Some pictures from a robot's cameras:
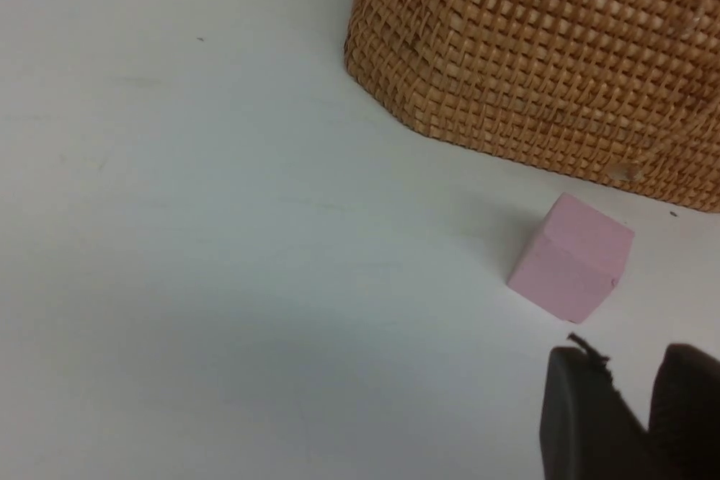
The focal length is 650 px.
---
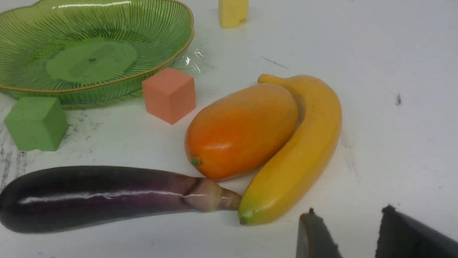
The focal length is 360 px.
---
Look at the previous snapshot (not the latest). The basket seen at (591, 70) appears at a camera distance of 300 millimetres.
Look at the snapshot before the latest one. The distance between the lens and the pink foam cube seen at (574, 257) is 250 millimetres.
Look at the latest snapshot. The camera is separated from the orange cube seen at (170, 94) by 325 millimetres.
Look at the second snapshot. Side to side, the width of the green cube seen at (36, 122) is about 53 millimetres.
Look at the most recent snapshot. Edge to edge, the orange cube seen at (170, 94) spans 54 millimetres.
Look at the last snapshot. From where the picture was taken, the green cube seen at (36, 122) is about 303 millimetres away.
